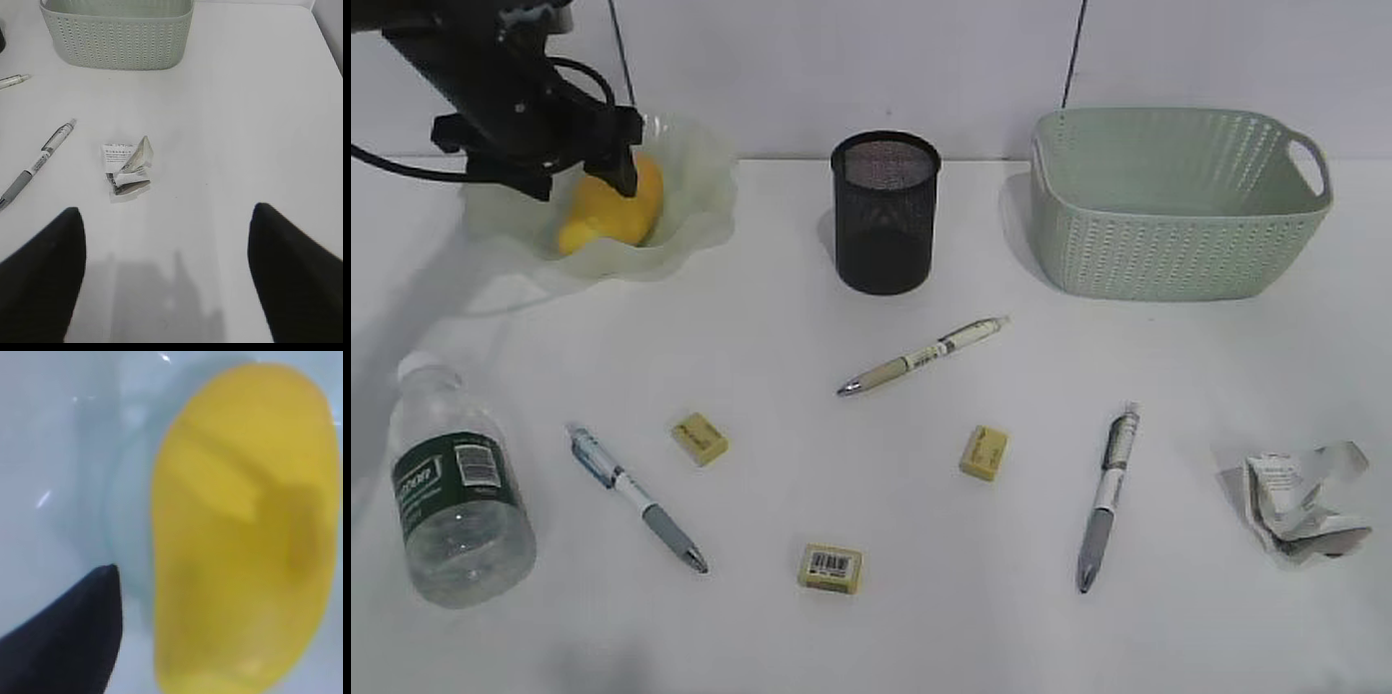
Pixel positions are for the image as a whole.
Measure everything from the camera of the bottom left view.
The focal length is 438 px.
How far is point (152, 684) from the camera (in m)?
0.179
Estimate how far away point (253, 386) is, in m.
0.145
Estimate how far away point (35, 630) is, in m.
0.084
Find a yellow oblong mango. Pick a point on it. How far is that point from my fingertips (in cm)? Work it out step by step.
Where the fingertips would meet: pixel (235, 596), depth ≈ 12.0 cm
Yellow oblong mango: pixel (244, 533), depth ≈ 13.4 cm
Forward = object depth - fingertip depth = 13.4 - 12.0 = 1.4 cm
Right of the fingertips ≈ 0.3 cm
Down from the fingertips ≈ -1.5 cm
Straight-line distance = sqrt(forward^2 + right^2 + down^2) = sqrt(1.4^2 + 0.3^2 + (-1.5)^2) = 2.1 cm
